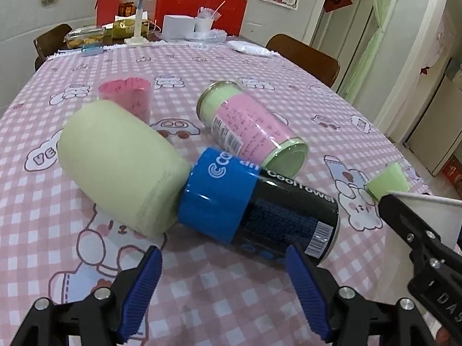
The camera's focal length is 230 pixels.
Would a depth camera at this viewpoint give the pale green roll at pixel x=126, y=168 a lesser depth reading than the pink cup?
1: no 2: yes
2
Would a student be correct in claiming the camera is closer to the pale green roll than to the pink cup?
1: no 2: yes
2
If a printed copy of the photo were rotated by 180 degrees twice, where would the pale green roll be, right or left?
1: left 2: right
1
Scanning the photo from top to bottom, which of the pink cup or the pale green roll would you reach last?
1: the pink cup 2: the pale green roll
2
